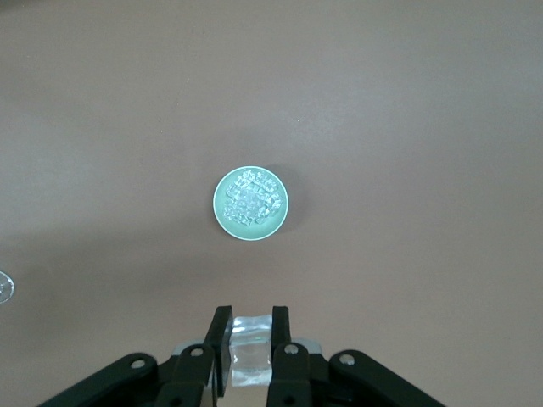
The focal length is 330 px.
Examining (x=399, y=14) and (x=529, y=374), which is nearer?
(x=399, y=14)

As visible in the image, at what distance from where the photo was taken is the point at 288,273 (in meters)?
0.658

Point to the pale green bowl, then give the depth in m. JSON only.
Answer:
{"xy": [218, 192], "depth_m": 0.595}

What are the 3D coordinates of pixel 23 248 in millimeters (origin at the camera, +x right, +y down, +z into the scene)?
(-503, 89, 654)

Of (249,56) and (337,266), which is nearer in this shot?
(249,56)

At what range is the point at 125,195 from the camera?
639 millimetres

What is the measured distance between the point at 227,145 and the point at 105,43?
292 millimetres

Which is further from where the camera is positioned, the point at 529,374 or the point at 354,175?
the point at 529,374

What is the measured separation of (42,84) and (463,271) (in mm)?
895

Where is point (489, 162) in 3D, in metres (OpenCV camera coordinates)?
(0.416, -0.082, 0.627)

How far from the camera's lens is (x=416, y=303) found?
666 millimetres

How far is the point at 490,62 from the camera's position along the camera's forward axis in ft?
1.978

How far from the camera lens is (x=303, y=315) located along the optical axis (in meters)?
0.670

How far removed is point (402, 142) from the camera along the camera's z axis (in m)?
0.623

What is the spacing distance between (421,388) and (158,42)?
87.5 cm

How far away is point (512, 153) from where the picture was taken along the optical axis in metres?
0.625

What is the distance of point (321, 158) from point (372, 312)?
0.330 metres

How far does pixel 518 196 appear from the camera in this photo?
25.02 inches
